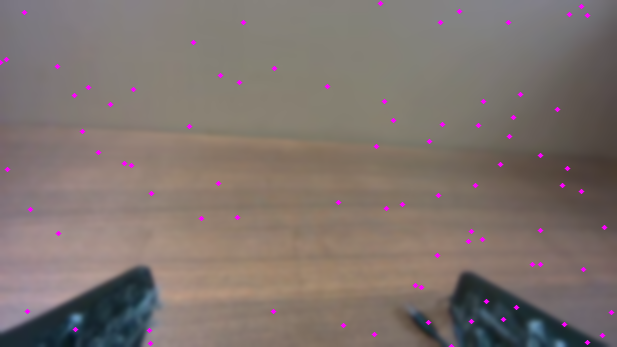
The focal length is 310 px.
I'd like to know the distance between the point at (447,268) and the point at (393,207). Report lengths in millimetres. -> approximately 123 mm
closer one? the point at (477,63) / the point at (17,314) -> the point at (17,314)
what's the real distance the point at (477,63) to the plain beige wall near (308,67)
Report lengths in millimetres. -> approximately 353 mm
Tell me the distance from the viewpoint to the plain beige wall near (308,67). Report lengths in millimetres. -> approximately 584 mm
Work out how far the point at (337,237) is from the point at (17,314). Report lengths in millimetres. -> approximately 307 mm
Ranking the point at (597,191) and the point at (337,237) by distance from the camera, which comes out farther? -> the point at (597,191)
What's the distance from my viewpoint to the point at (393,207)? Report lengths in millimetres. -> approximately 470 mm
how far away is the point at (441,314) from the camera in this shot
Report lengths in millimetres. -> approximately 310 mm
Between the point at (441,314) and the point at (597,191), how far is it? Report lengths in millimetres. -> approximately 563 mm
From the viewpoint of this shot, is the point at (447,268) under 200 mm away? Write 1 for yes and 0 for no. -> 0
